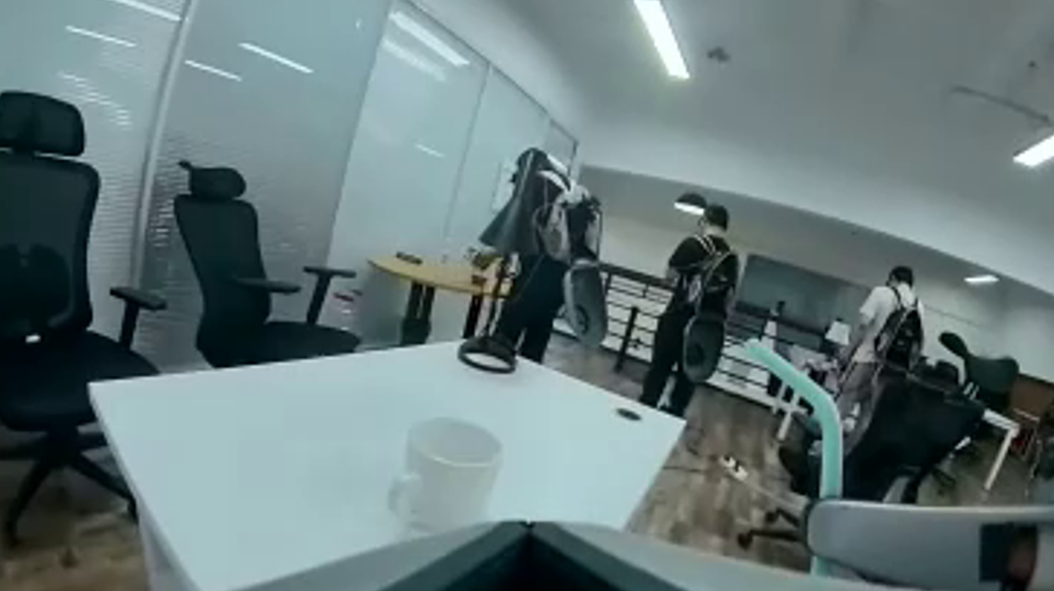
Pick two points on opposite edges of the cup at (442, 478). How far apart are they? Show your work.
Real size ≈ 8.5 cm
Edge pixels: (403, 472), (492, 486)
Apparent size = √((492 − 403)² + (486 − 472)²) = 90 px
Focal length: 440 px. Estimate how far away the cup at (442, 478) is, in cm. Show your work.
Distance = focal length × real size / apparent size = 440 × 8.5 / 90 = 41.6 cm
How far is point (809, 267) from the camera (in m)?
4.125
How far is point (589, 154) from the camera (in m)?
4.710
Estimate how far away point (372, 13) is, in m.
2.142
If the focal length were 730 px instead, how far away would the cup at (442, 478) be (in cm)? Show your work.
Distance = focal length × real size / apparent size = 730 × 8.5 / 90 = 68.9 cm
